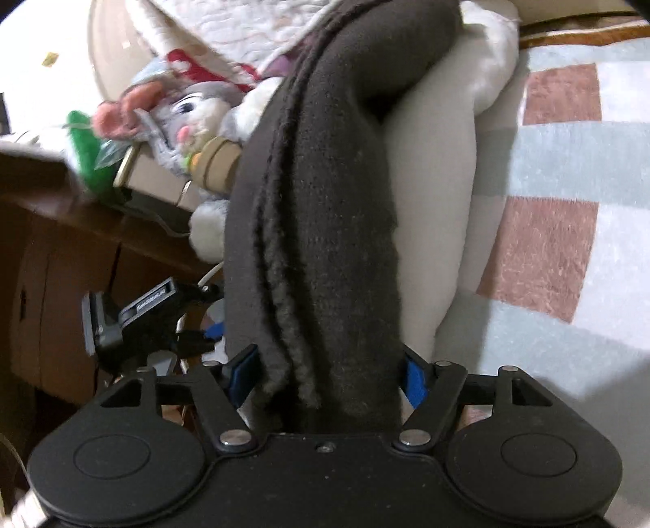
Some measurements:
**Question:** Say which is nearer to the lens: the point at x=300, y=487 or the grey plush rabbit.
**Answer:** the point at x=300, y=487

**Question:** At which pixel can you see the checked blanket, and how far away, in centimetres?
**Answer:** x=569, y=203, 13.3cm

